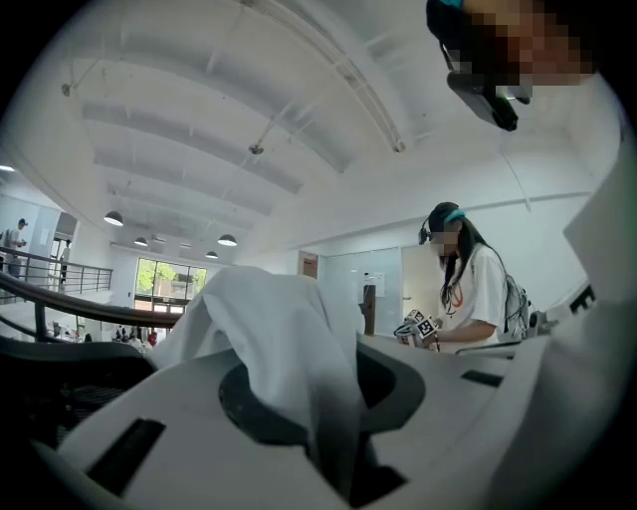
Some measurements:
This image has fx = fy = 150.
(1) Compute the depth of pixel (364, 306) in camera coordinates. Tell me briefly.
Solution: The camera is separated from pixel (364, 306) by 7 feet.
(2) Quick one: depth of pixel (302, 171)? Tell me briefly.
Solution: From the lens, pixel (302, 171) is about 11 feet away.
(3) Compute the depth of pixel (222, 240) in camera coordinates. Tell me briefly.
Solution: The z-distance from the camera to pixel (222, 240) is 13 feet.
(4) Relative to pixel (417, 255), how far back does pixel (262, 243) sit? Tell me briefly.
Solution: Seen from the camera, pixel (262, 243) lies further off than pixel (417, 255) by about 5 feet.
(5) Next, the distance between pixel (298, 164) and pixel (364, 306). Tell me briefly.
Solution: A string stretched from pixel (298, 164) to pixel (364, 306) would measure 10 feet.
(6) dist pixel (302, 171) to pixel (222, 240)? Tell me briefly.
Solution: The distance from pixel (302, 171) to pixel (222, 240) is 10 feet.
